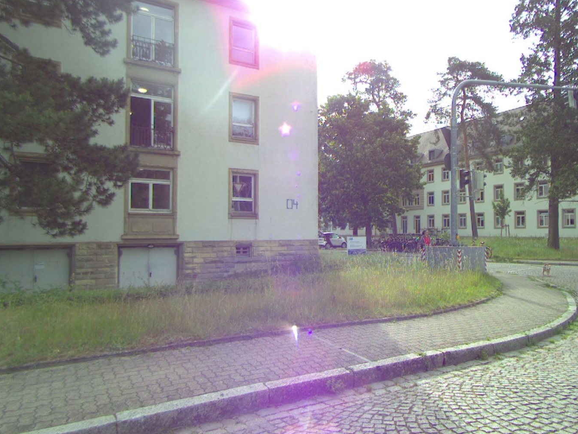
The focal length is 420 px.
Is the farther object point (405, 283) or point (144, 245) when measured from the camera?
point (144, 245)

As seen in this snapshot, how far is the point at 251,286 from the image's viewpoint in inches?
384

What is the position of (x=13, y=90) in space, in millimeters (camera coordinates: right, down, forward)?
(-6480, -2844, 10126)

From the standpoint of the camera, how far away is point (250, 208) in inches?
807

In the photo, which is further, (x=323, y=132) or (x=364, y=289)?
(x=323, y=132)

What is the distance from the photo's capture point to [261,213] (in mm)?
20582

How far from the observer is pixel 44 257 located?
1647cm

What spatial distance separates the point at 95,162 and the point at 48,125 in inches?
110

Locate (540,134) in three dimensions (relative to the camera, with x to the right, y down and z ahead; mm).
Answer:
(14624, -4628, 24367)

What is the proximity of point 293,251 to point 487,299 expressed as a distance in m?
12.9

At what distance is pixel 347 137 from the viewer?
36.6m

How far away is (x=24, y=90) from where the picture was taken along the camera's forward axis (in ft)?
33.2

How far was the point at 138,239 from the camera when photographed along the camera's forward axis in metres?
17.8

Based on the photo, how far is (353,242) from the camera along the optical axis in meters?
23.3

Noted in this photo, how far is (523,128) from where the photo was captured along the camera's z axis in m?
25.3

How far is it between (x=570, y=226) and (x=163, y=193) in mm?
47299

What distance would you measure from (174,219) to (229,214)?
2547mm

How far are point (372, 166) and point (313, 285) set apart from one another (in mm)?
24618

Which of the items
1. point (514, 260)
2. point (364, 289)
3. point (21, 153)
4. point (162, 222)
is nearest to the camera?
point (364, 289)

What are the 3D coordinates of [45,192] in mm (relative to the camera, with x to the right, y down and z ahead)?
(-5360, -524, 9492)

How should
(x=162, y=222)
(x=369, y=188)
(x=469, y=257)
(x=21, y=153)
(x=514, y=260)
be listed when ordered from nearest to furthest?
(x=469, y=257) < (x=21, y=153) < (x=162, y=222) < (x=514, y=260) < (x=369, y=188)

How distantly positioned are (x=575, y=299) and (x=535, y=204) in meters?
48.3

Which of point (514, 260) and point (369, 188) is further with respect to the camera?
point (369, 188)
